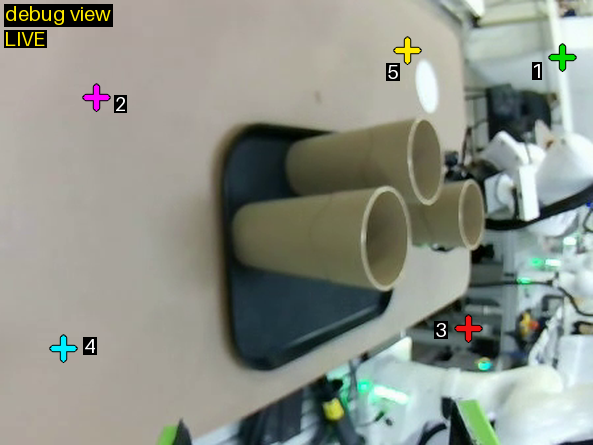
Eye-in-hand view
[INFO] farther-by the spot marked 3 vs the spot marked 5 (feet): 6.3
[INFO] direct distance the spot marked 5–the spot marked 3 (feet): 7.6
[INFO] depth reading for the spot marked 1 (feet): 9.4
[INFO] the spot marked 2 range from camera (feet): 1.2
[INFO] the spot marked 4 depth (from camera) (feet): 1.1
